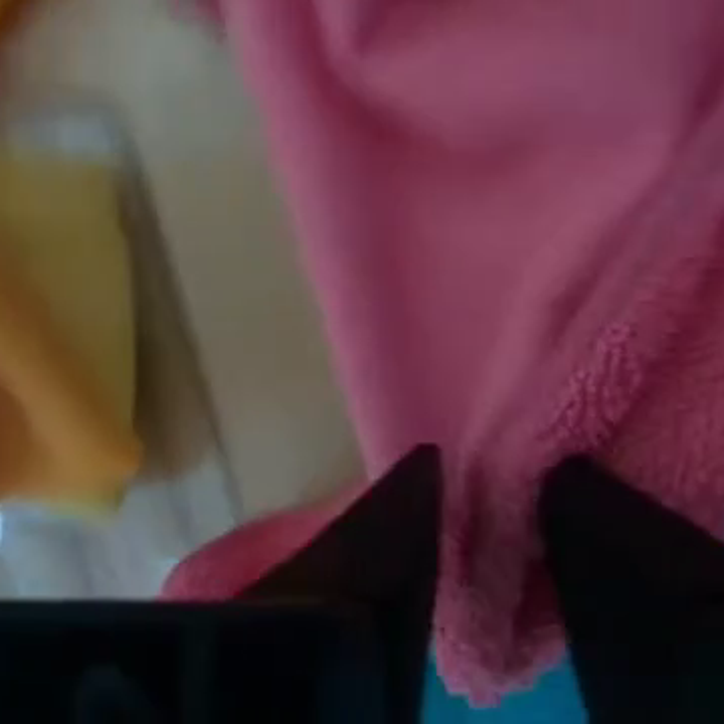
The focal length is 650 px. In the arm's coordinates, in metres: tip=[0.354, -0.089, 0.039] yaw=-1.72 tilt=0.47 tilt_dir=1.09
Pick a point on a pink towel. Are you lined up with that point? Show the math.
Pink towel: at (600, 302)
Where the gripper would land: (502, 482)
Offset right in the picture ≈ 0.013 m
Offset up in the picture ≈ 0.029 m
Picture right, in the arm's axes = (cos(yaw), sin(yaw)) = (cos(-1.72), sin(-1.72)) = (-0.149, -0.989)
Picture up, in the arm's axes = (-sin(yaw), cos(yaw)) = (0.989, -0.149)
Move = offset right · picture right + offset up · picture up = 0.013 · (-0.149, -0.989) + 0.029 · (0.989, -0.149) = (0.027, -0.017) m
Target = tip + move = (0.354, -0.089) + (0.027, -0.017) = (0.381, -0.106) m
Length of the move = √(0.027² + (-0.017)²) = 0.032 m
Lined up (within 0.02 m)? 0.032 ≥ 0.02, so no
